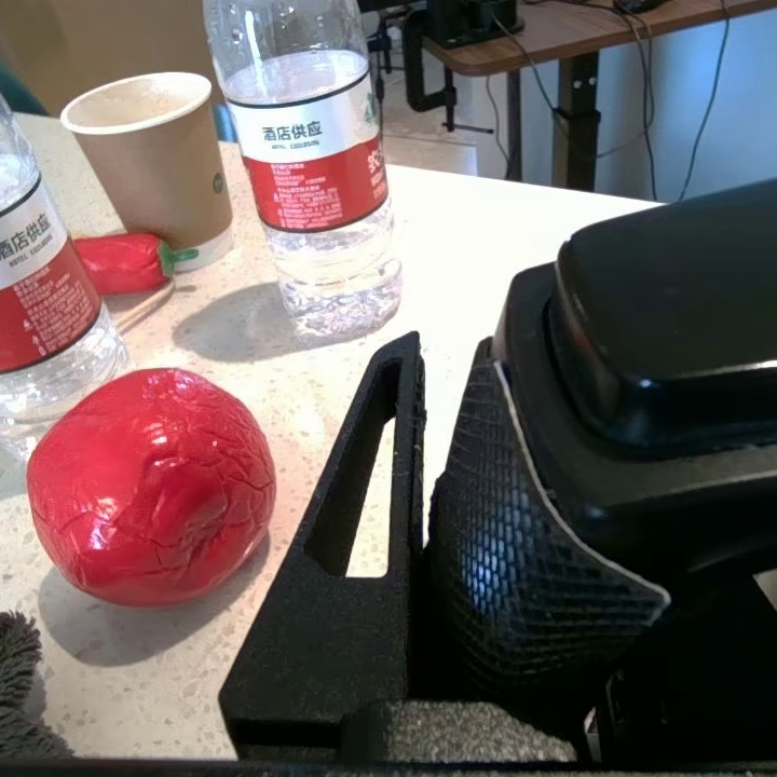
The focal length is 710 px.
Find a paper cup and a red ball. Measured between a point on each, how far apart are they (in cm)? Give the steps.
Paper cup: at (141, 125), depth ≈ 36.1 cm
Red ball: at (151, 465), depth ≈ 21.6 cm
Offset in the image plane ≈ 17.4 cm
Depth offset = 36.1 - 21.6 = 14.5 cm
Distance = √(offset in the image plane² + depth offset²) = √(17.4² + 14.5²) = 22.6 cm
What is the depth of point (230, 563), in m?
0.238
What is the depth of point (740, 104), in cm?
133.4
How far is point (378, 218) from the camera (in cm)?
33.3
